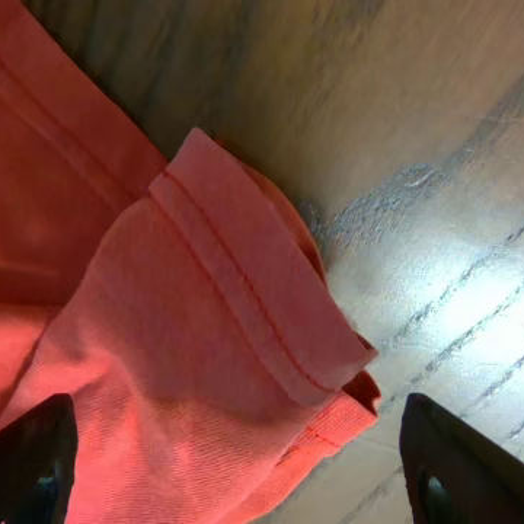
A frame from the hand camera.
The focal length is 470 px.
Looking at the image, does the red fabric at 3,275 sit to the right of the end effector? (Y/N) N.
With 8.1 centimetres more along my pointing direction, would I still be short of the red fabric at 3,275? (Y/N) N.
